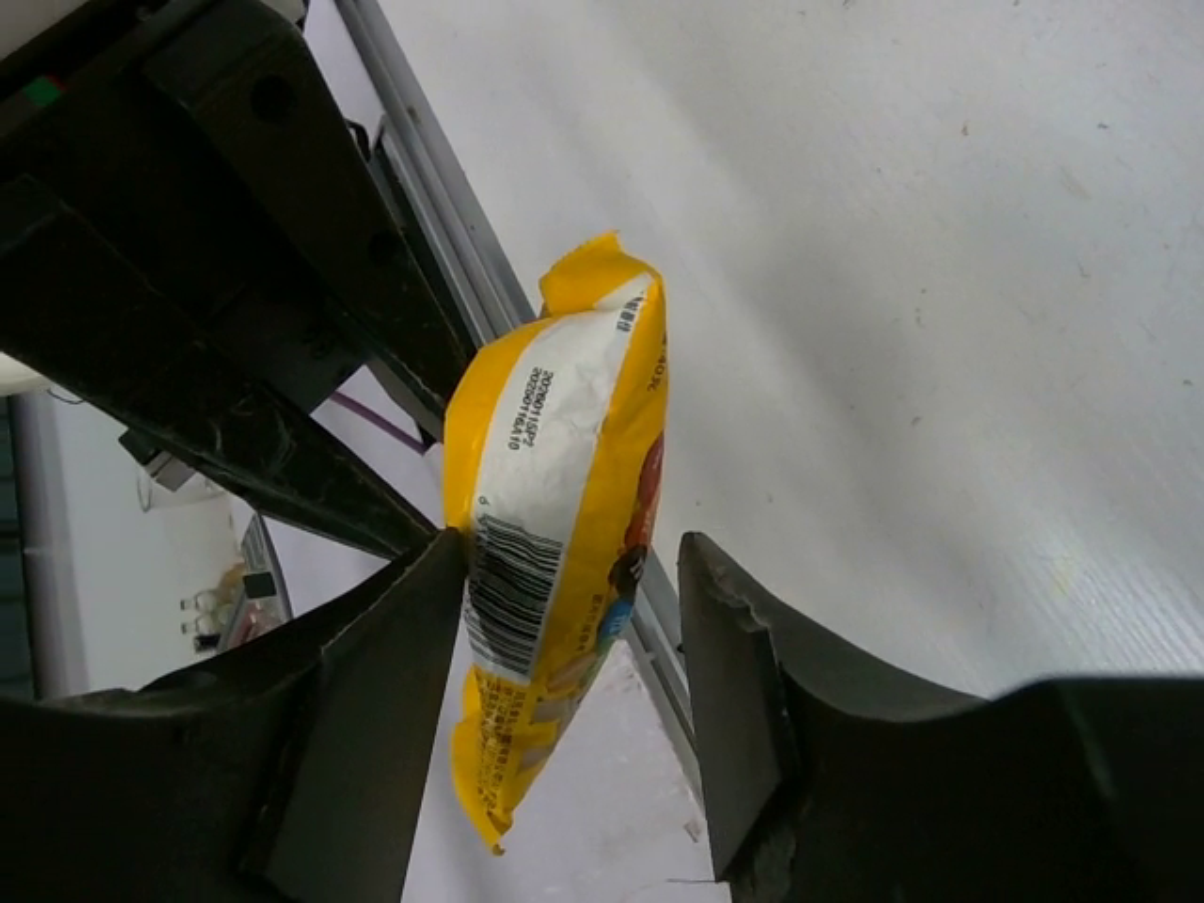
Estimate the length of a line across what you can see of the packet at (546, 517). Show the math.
True size ≈ 11.2 cm
Opposite edges: (525, 793), (568, 255)
Size in the image = sqrt((568 - 525)^2 + (793 - 255)^2) = 540 px
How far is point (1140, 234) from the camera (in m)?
0.189
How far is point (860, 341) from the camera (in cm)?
25.3
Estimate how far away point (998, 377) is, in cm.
21.8
